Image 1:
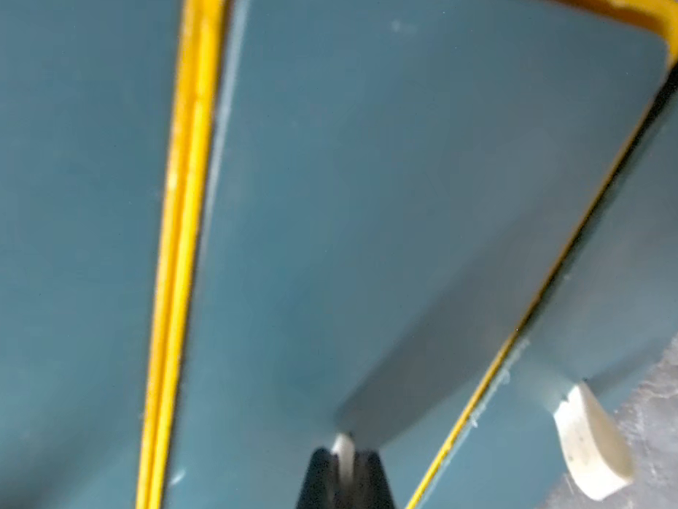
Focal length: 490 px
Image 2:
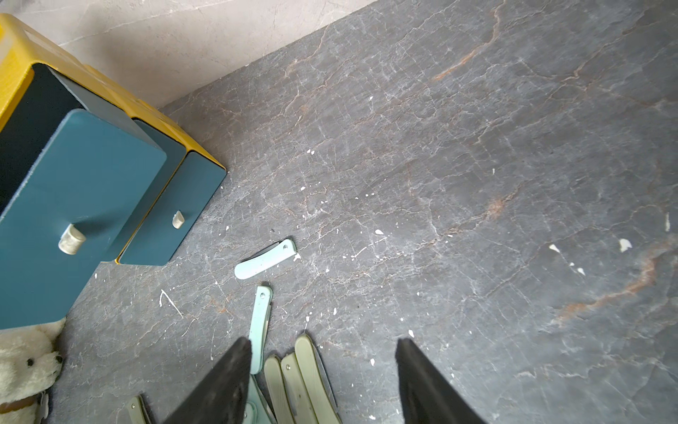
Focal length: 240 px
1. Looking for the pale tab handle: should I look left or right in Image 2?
Left
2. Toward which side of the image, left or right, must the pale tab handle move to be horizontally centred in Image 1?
Left
